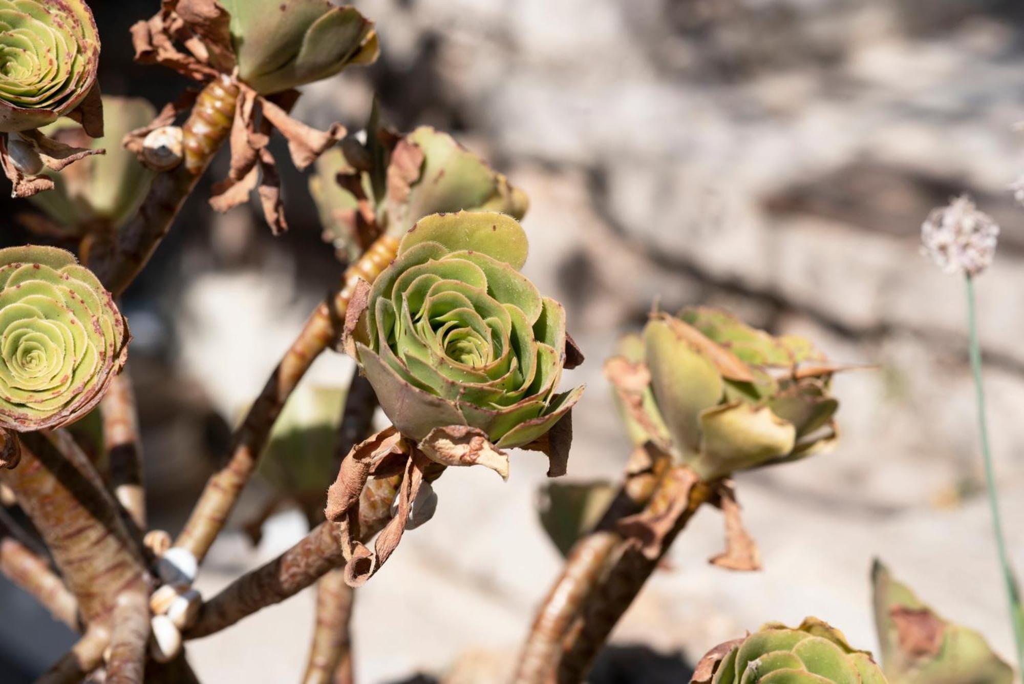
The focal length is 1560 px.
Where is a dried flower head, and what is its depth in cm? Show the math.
Location: (959, 236)
Edge pixels: (930, 213), (991, 262)
Apparent size = sqrt((991 - 930)^2 + (262 - 213)^2) = 78 px
Actual size ≈ 3.1 cm
Depth = focal length * actual size / apparent size = 1560 * 3.1 / 78 = 62.0 cm
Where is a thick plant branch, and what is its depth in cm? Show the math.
Location: (273, 405)
Edge pixels: (187, 549), (381, 239)
Apparent size = sqrt((381 - 187)^2 + (549 - 239)^2) = 366 px
Actual size ≈ 13.5 cm
Depth = focal length * actual size / apparent size = 1560 * 13.5 / 366 = 57.5 cm
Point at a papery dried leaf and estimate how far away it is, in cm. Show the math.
Location: (390, 531)
Edge pixels: (353, 587), (426, 459)
Apparent size = sqrt((426 - 353)^2 + (587 - 459)^2) = 147 px
Actual size ≈ 4.3 cm
Depth = focal length * actual size / apparent size = 1560 * 4.3 / 147 = 45.6 cm
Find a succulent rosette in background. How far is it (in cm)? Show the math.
Location: (467, 340)
Edge pixels: (422, 219), (506, 473)
Apparent size = sqrt((506 - 422)^2 + (473 - 219)^2) = 268 px
Actual size ≈ 7.5 cm
Depth = focal length * actual size / apparent size = 1560 * 7.5 / 268 = 43.7 cm
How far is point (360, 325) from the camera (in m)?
0.44
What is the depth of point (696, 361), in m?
0.54
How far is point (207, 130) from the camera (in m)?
0.54
